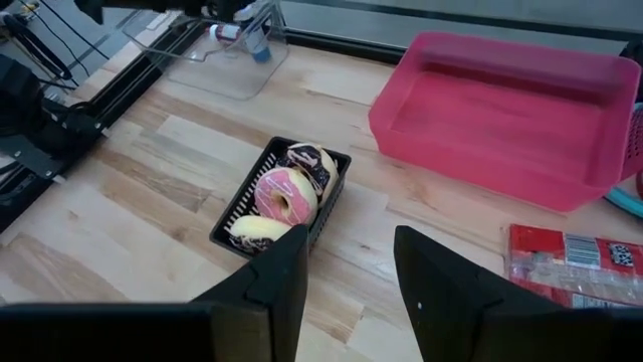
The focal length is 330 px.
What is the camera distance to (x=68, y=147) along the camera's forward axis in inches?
21.81

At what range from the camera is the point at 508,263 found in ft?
1.116

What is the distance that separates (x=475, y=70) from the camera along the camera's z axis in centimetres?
47.0

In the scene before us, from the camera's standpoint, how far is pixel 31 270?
46.4 centimetres

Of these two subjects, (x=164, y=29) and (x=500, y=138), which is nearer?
(x=500, y=138)

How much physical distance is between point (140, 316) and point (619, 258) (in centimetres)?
41.6

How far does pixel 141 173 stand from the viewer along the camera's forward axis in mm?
523

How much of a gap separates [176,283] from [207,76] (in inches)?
15.35

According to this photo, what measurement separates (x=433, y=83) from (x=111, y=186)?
0.532 metres

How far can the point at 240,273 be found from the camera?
2.81 inches

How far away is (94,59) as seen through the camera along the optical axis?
5.205 ft

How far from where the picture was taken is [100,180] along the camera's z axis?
0.533 meters

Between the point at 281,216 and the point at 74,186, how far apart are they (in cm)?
39.4

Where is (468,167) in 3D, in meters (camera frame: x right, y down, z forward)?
(0.168, -0.018, 0.372)

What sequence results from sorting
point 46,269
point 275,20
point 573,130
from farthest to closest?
point 275,20 > point 46,269 > point 573,130

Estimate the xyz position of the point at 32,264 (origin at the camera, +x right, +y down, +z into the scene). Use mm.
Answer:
(-419, 119, 469)

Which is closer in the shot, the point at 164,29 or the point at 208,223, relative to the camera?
the point at 208,223

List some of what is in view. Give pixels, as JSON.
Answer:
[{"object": "clear tray", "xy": [223, 61]}]
